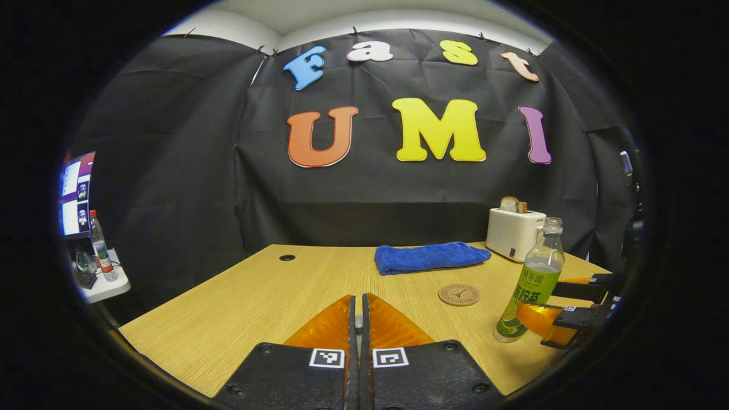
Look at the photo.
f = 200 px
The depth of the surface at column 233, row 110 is 27.6 inches.
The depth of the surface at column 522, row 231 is 15.8 inches.
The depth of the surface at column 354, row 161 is 27.3 inches.
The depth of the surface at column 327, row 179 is 27.8 inches.
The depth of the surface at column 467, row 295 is 11.9 inches.
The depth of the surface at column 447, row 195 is 24.7 inches.
